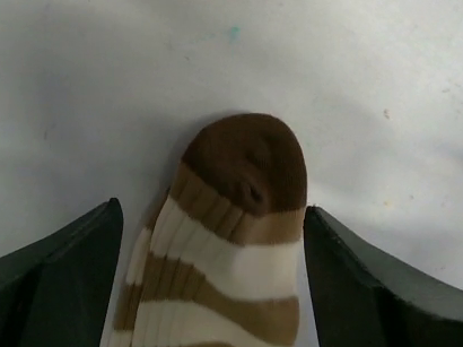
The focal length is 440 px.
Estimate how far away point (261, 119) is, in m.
0.178
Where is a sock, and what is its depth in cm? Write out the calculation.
Position in the image: (207, 315)
Endpoints: (131, 261), (296, 297)
Span in pixels = √((296 − 131)² + (297 − 261)²) = 169 px
Real span ≈ 7.5 cm
Depth = focal length × real span ÷ span in pixels = 440 × 7.5 ÷ 169 = 19.5 cm
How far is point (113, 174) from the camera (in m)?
0.166
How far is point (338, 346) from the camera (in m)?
0.103
